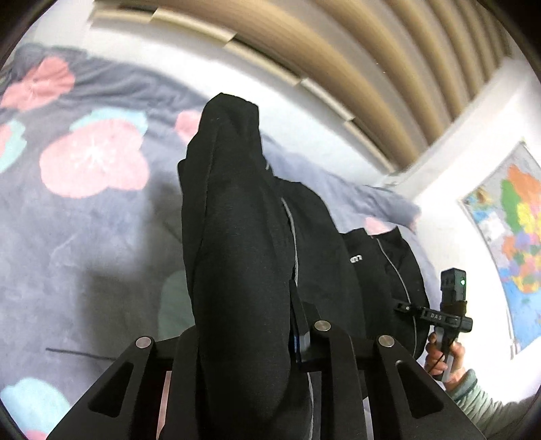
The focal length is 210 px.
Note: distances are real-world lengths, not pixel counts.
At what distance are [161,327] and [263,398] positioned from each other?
0.213m

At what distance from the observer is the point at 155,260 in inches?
10.13

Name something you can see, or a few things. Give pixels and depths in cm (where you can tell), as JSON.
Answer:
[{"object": "large black jacket", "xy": [236, 254], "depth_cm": 8.4}, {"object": "coloured wall map", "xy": [517, 237]}, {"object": "grey-blue bedspread", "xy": [84, 220]}]

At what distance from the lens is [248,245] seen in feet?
0.291

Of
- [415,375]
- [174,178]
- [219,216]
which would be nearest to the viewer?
[415,375]

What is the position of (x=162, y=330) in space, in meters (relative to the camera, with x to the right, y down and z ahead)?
(-0.128, 0.121, 0.211)

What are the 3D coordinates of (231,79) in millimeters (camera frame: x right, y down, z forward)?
(-108, -462, 511)

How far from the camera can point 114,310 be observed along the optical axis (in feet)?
0.609

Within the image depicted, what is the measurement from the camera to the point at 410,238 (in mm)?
760

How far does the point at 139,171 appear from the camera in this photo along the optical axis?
1.065ft

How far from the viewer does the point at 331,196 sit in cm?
73.8

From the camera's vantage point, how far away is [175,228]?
1.003 feet

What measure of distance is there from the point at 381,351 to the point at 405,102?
922mm

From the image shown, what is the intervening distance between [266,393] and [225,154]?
0.124 m

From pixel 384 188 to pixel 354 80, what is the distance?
617 mm

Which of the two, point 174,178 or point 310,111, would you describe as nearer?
point 174,178

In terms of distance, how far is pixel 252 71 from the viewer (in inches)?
19.76

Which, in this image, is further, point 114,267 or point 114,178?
point 114,178
